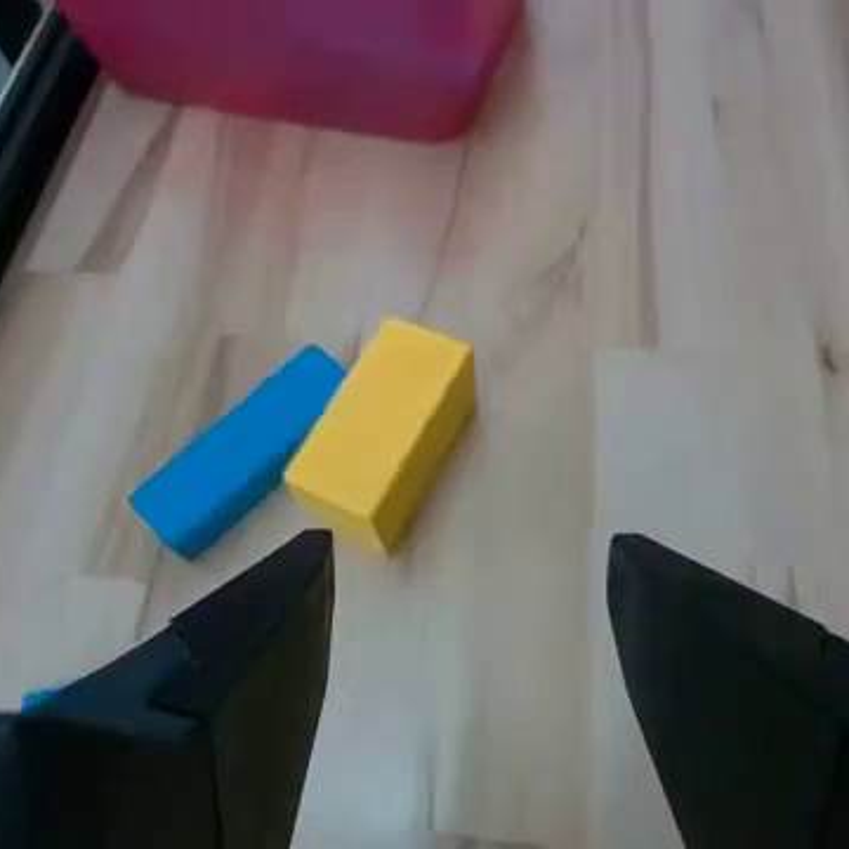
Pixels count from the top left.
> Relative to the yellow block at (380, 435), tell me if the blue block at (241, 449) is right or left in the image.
Left
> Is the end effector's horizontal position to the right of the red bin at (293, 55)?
Yep
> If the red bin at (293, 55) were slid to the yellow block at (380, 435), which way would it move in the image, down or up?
Down
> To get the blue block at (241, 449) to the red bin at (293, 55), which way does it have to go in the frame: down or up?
Up
